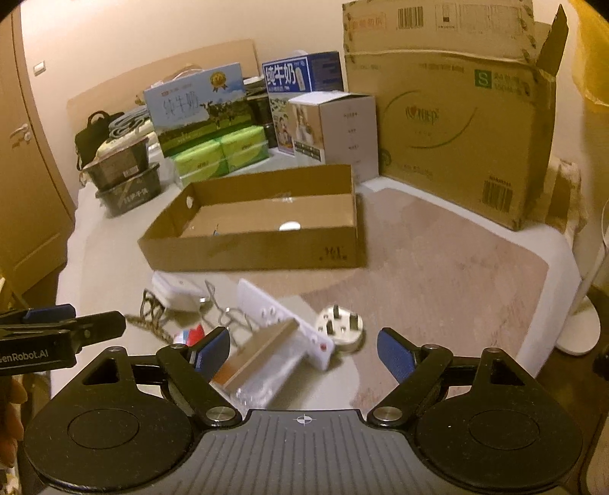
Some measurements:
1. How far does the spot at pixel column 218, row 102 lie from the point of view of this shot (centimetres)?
approx. 65.4 centimeters
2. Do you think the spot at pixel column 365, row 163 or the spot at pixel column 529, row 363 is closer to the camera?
the spot at pixel column 529, row 363
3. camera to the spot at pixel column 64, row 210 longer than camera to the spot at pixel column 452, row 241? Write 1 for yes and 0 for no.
1
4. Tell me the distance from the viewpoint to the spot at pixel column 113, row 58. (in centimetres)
approx. 108.8 centimeters
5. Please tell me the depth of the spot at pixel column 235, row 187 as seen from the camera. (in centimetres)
approx. 54.5 centimeters
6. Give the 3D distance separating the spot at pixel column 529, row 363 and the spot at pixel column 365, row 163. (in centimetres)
approx. 46.6 centimeters
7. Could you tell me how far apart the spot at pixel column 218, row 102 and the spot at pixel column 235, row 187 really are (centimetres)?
approx. 31.3 centimeters
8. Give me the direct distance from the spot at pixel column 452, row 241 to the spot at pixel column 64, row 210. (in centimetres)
approx. 206.6 centimeters
